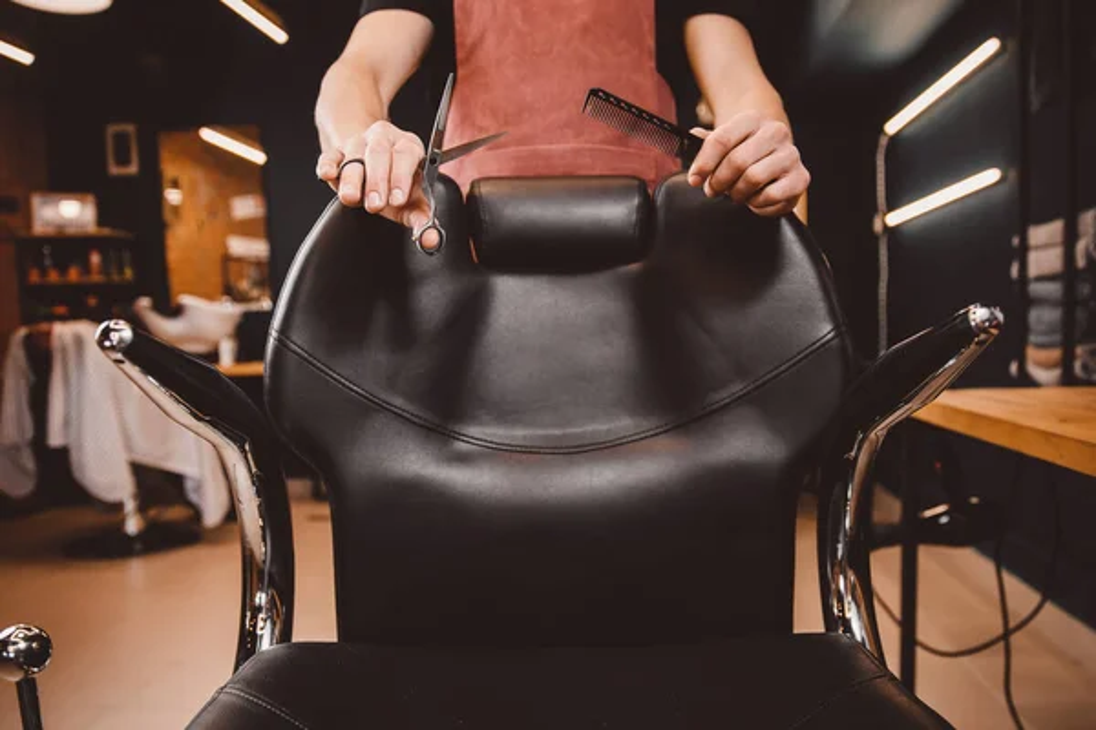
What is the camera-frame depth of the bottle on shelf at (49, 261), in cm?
599.2
